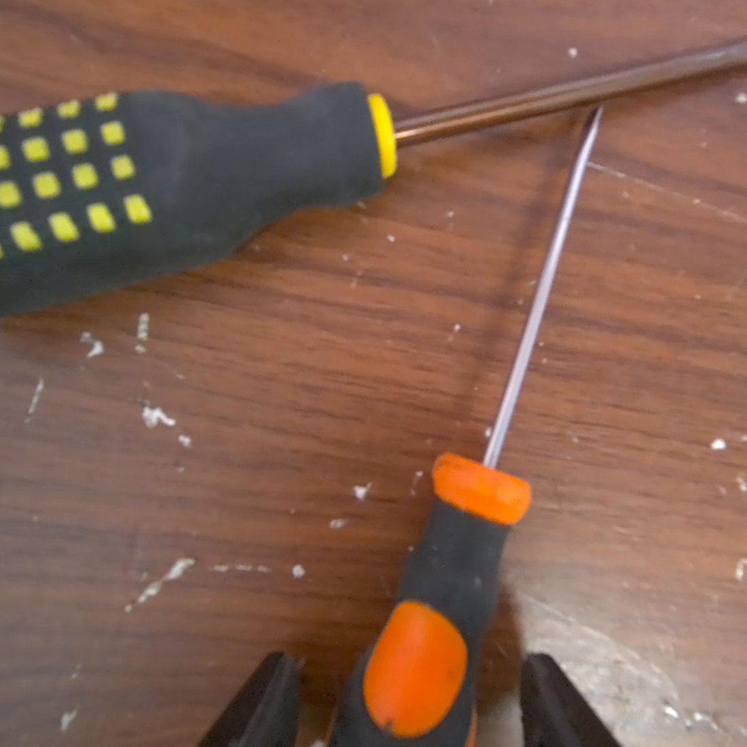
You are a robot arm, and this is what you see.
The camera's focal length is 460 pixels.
Check whether the black-and-yellow screwdriver near (69,194) lies right of the TCP.
No.
How far to the left or right of where the gripper is pointing is the small orange-and-black screwdriver near (455,568)? Roughly is fine. Tell me briefly.
For the small orange-and-black screwdriver near (455,568): 1 cm to the right.
To line the tool tip up with the black-and-yellow screwdriver near (69,194), do you move up or down in the image? Tell me briefly.
Move up in the image.
